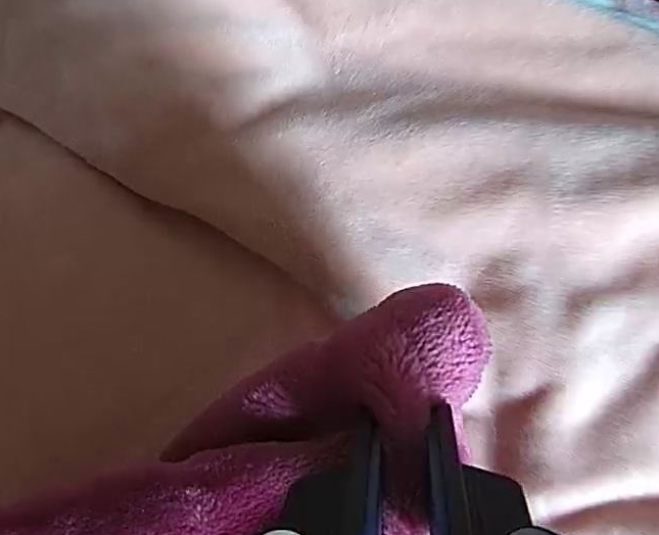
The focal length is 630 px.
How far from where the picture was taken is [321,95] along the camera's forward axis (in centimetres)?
29.1

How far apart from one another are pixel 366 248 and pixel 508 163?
71 millimetres

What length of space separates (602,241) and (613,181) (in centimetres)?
2.6

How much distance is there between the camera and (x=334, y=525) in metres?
0.08

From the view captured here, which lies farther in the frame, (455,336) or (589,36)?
(589,36)

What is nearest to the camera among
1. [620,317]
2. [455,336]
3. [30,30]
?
[455,336]

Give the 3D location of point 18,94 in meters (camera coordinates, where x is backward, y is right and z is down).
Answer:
(-0.359, -0.202, -0.110)

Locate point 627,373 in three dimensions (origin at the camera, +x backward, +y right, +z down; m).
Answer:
(-0.232, 0.120, 0.043)

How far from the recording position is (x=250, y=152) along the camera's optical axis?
0.950 feet

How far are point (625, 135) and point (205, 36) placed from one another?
0.21 metres

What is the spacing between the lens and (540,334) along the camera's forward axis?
244mm

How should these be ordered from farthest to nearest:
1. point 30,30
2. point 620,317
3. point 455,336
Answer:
1. point 30,30
2. point 620,317
3. point 455,336

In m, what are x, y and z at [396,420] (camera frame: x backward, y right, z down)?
(-0.116, 0.013, 0.029)

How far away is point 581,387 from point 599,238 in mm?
62

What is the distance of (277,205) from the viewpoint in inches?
11.16

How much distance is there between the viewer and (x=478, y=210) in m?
0.26

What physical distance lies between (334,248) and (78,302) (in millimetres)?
129

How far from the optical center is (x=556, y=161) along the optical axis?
0.25 metres

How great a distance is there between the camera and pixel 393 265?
26.5 centimetres

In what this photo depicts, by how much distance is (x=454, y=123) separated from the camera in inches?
10.58

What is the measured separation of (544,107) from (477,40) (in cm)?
4.6

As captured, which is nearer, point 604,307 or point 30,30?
point 604,307
